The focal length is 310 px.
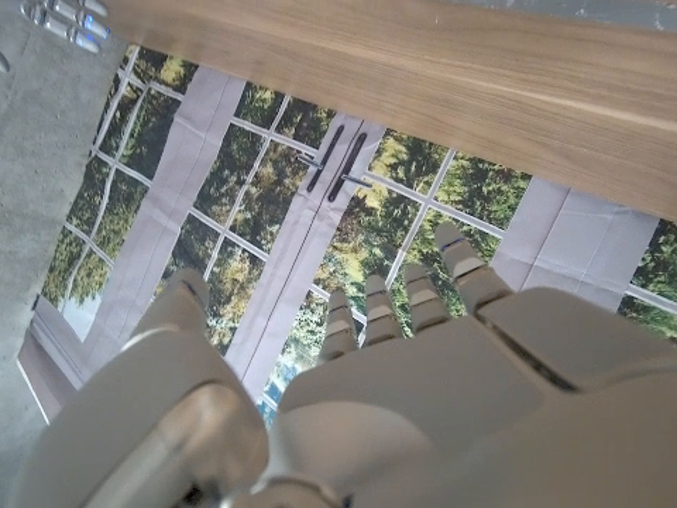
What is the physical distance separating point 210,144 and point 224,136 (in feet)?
0.129

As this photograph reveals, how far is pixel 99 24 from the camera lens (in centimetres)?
38.5

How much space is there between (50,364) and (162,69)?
742mm

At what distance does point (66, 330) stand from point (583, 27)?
1.064 meters

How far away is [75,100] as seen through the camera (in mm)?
806

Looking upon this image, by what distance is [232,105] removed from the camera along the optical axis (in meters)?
0.674

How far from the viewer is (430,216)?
0.497 m

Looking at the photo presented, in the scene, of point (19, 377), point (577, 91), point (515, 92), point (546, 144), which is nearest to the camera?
point (577, 91)

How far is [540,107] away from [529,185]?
6.25 inches

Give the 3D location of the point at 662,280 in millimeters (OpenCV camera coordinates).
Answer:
(396, 30, 402)

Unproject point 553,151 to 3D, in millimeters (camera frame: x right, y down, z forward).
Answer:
(252, -110, 383)

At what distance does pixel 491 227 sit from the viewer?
0.469 m

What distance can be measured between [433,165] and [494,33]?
0.242m

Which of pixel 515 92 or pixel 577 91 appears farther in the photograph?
pixel 515 92

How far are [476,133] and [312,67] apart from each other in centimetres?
25.2

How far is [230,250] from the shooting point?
0.612 meters

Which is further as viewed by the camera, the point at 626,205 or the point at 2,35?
the point at 2,35

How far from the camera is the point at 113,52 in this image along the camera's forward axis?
0.833m

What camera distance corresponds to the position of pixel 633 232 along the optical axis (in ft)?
1.372

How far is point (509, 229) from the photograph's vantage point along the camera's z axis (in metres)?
0.461

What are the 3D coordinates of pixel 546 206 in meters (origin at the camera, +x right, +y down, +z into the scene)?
(0.289, -0.060, 0.451)

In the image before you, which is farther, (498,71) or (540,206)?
(540,206)

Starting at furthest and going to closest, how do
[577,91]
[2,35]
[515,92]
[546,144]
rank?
[2,35] → [546,144] → [515,92] → [577,91]
